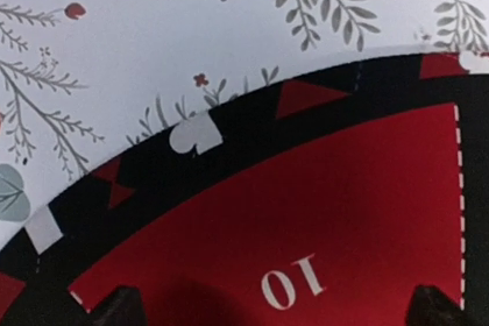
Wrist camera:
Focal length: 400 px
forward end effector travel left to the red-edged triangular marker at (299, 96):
45 millimeters.
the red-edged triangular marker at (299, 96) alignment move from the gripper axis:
Right 7 millimeters and up 40 millimeters.
